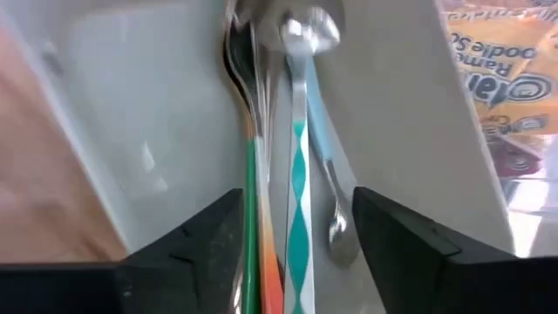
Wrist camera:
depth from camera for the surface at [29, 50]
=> 11.2 cm
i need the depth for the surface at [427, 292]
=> 6.4 cm
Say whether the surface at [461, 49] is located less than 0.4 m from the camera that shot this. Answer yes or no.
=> yes
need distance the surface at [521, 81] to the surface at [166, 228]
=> 20.1 cm
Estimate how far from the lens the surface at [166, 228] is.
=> 13.0 cm
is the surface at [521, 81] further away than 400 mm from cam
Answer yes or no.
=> no
